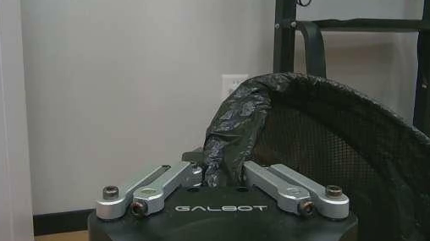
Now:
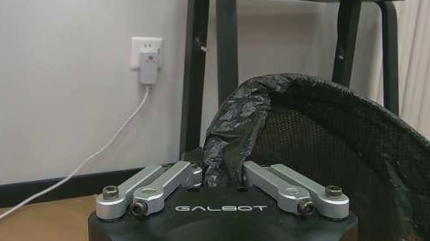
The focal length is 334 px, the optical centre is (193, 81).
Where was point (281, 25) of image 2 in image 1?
[359, 56]
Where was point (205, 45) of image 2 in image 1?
hidden
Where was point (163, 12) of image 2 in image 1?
[250, 51]
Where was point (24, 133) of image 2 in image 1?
[135, 160]
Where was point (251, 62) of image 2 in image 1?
hidden
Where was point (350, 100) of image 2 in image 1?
on the gripper
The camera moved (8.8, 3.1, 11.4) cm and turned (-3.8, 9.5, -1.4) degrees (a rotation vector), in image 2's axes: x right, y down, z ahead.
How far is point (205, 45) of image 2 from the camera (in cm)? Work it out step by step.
In image 1: hidden, so can't triangulate
Estimated depth ≈ 79.7 cm
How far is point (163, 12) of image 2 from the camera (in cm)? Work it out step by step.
In image 1: (250, 51)
Lens distortion: small
Corrected for the turn = (250, 51) rotated by (3.8, -9.5, 1.4) degrees = (195, 30)
Parallax in x = 195 − 163 = 32 px
Pixels from centre = 195 − 193 = 2 px
Depth = (focal length × move right − pixels from centre × move ahead) ÷ parallax = (334 × 8.8 − 2 × 11.4) ÷ 32 = (2939.2 − 22.8) ÷ 32 = 2916.4 ÷ 32 = 91.1 cm
